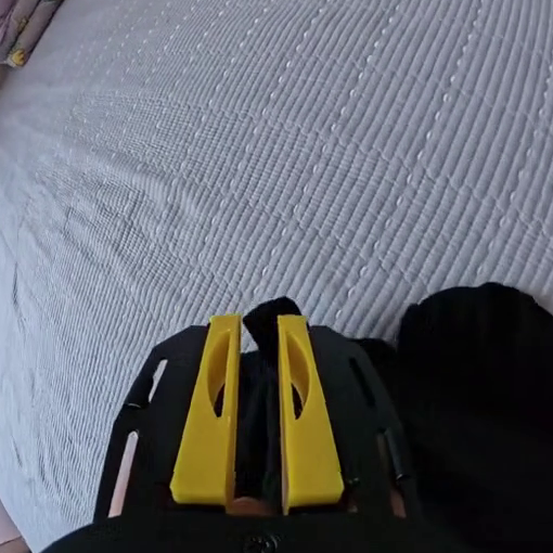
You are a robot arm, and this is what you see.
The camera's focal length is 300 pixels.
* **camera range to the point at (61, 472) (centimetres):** 45
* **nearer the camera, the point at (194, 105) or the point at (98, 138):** point at (194, 105)
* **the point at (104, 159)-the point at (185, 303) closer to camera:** point at (185, 303)
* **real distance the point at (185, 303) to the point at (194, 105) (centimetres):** 23
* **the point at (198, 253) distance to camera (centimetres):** 31
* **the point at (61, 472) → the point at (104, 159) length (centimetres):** 61
